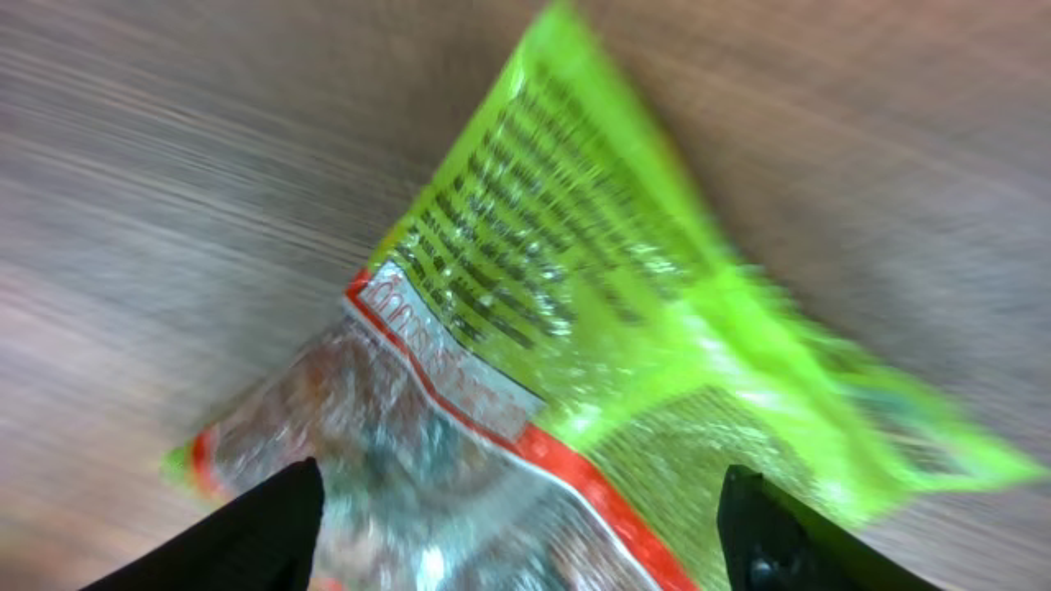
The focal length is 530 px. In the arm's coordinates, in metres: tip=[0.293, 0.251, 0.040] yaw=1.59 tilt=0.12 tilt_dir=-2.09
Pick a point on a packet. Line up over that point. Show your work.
Packet: at (564, 361)
Going straight down, the gripper lands at: (537, 380)
Gap right in the image ≈ 0.006 m
Gap up in the image ≈ 0.006 m
Image right, in the arm's axes = (cos(yaw), sin(yaw)) = (cos(1.59), sin(1.59)) = (-0.019, 1.000)
Image up, in the arm's axes = (-sin(yaw), cos(yaw)) = (-1.000, -0.019)
Move = gap right × image right + gap up × image up = 0.006 × (-0.019, 1.000) + 0.006 × (-1.000, -0.019) = (-0.006, 0.006) m
New position = tip + move = (0.293, 0.251) + (-0.006, 0.006) = (0.287, 0.257) m
Distance to move = √((-0.006)² + 0.006²) = 0.008 m
Lined up already (within 0.02 m)? 0.008 < 0.02, so yes
